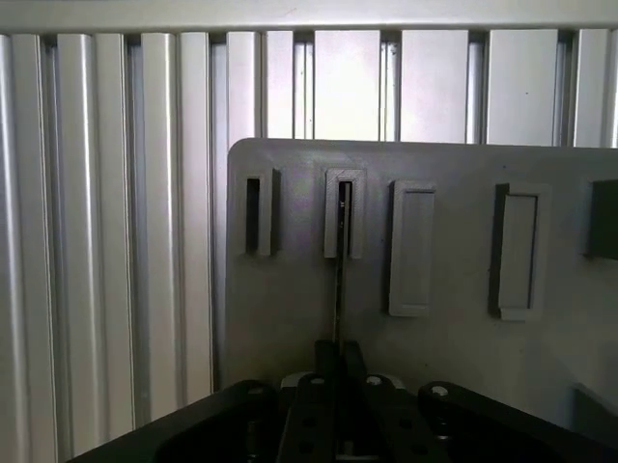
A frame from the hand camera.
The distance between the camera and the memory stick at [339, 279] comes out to 16.7 centimetres.
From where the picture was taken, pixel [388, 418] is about 8.6 centimetres away.
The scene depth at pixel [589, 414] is 16.0 centimetres.
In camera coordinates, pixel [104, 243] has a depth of 18.1 centimetres.
